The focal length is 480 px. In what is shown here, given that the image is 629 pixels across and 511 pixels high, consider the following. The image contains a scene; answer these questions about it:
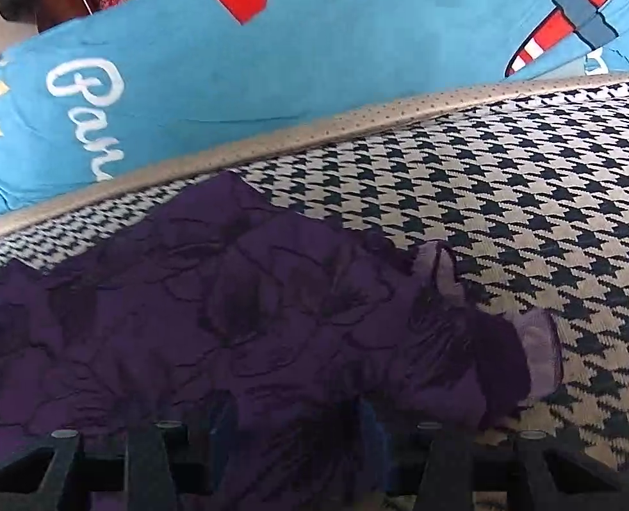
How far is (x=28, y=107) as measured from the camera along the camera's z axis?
0.419 m

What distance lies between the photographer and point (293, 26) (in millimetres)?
392

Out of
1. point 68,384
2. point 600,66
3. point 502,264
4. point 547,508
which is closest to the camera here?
point 547,508

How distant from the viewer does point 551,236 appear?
0.250 m

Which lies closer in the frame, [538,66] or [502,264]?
[502,264]

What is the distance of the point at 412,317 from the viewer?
182 millimetres

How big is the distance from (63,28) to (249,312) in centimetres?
39.4

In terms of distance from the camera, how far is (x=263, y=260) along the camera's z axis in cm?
24.7

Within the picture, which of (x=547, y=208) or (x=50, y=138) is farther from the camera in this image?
(x=50, y=138)

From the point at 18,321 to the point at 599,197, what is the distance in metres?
0.363

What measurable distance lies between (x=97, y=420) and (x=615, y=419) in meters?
0.218

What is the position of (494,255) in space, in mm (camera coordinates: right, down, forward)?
(100, -1, 252)

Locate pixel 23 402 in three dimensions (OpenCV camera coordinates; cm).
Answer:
(-15.3, 7.5, 20.8)

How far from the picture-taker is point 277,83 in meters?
0.412

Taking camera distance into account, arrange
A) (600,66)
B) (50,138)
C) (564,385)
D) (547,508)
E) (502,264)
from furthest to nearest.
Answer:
(50,138) → (600,66) → (502,264) → (564,385) → (547,508)

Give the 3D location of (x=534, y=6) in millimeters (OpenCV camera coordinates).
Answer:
(207, -236, 369)

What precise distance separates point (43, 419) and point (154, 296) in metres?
0.088

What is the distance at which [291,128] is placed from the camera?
423mm

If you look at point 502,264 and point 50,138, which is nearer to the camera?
point 502,264

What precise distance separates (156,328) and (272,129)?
25.7cm

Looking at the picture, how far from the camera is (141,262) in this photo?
0.840 feet

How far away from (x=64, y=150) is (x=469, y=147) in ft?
1.270

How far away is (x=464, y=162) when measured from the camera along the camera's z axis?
0.324 meters
